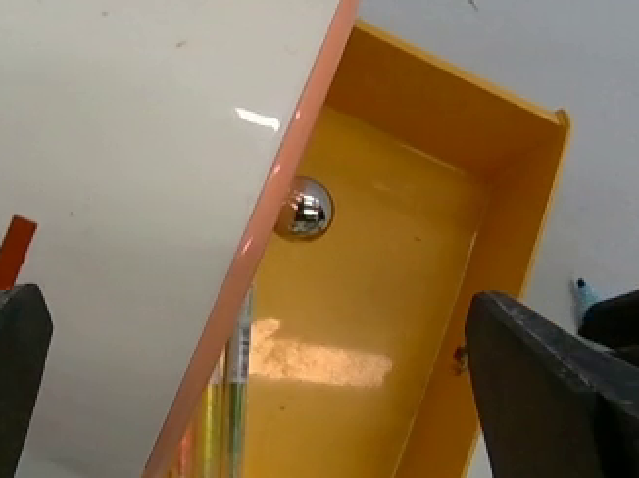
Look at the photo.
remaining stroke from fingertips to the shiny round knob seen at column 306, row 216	82 millimeters
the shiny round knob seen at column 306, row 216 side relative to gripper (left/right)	Right
